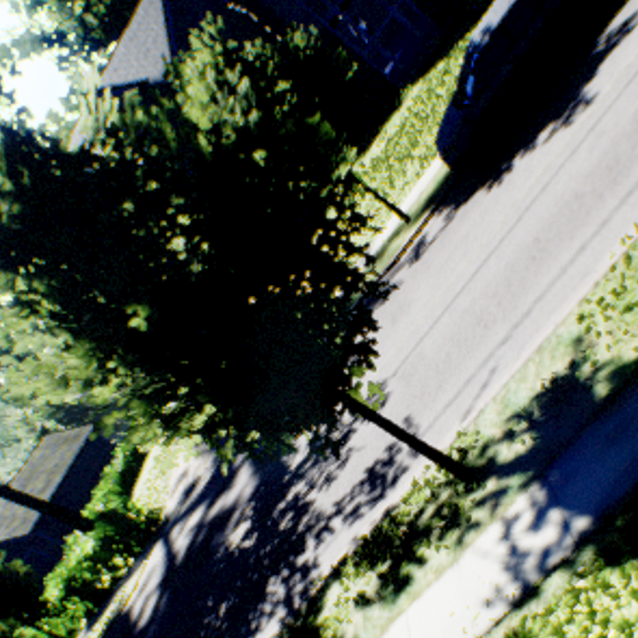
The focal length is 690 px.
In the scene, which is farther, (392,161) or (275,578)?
(392,161)

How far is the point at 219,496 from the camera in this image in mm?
19306

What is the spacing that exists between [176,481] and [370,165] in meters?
13.9

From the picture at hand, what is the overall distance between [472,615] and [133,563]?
69.8 feet

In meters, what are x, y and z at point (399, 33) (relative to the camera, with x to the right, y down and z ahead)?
(5.16, -16.95, 44.58)

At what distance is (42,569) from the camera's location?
1490 inches

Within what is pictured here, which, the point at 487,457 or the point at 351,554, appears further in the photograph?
the point at 351,554

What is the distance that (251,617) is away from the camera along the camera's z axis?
11704 mm

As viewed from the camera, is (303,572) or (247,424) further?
(303,572)

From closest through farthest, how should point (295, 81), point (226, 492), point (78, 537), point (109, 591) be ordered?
point (295, 81) < point (226, 492) < point (109, 591) < point (78, 537)

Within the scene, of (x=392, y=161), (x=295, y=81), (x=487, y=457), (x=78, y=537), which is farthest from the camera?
(x=78, y=537)

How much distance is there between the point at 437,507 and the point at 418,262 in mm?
8245

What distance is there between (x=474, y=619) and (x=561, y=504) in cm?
138

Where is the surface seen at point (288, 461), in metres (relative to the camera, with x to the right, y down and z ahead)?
(-0.63, 3.25, 15.26)

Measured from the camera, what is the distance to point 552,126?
42.4 feet

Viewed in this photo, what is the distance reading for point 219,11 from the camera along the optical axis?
3280 centimetres

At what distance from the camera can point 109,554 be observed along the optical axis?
24.7 m

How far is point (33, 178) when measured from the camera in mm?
6676

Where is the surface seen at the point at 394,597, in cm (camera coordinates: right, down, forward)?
(89, 329, 769)

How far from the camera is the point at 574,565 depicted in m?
5.44

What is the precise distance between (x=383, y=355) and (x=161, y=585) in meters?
10.5

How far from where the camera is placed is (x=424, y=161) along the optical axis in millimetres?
21028

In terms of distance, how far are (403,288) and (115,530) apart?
15.1 meters
